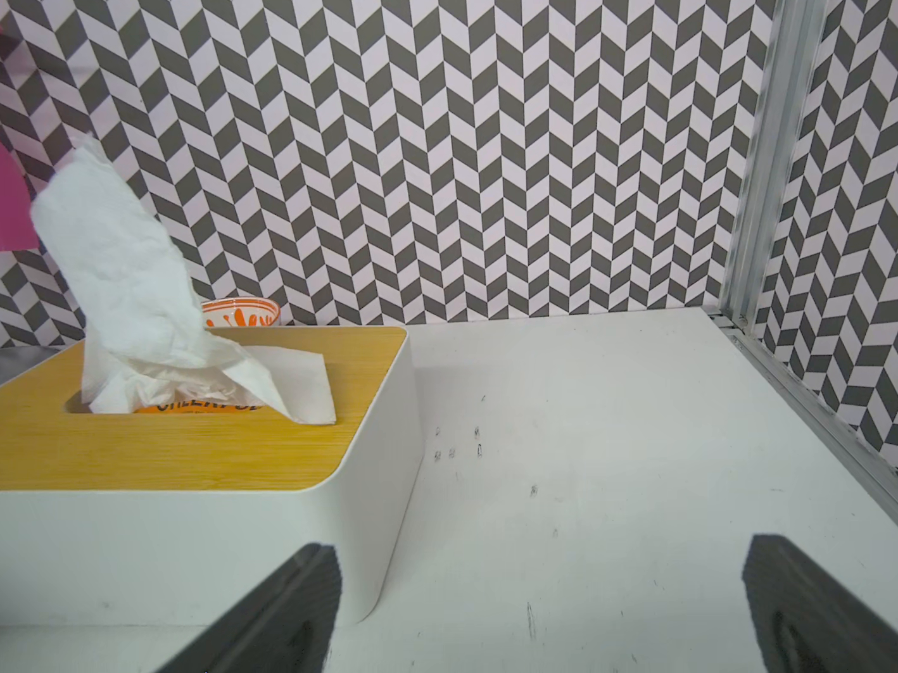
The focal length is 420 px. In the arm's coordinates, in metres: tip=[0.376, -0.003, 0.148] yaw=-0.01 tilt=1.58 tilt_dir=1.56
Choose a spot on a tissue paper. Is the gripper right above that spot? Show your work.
Tissue paper: pixel (127, 270)
Where the gripper would land: below the picture
Gap right in the picture ≈ -0.153 m
Gap up in the picture ≈ 0.092 m
Picture right, in the arm's axes = (cos(yaw), sin(yaw)) = (cos(-0.01), sin(-0.01)) = (1.000, -0.010)
Picture up, in the arm's axes = (-sin(yaw), cos(yaw)) = (0.010, 1.000)
Move = gap right · picture right + gap up · picture up = -0.153 · (1.000, -0.010) + 0.092 · (0.010, 1.000) = (-0.152, 0.094) m
Target = tip + move = (0.376, -0.003) + (-0.152, 0.094) = (0.224, 0.091) m
Distance to move = √((-0.152)² + 0.094²) = 0.179 m
Lined up (within 0.02 m)? 0.179 ≥ 0.02, so no
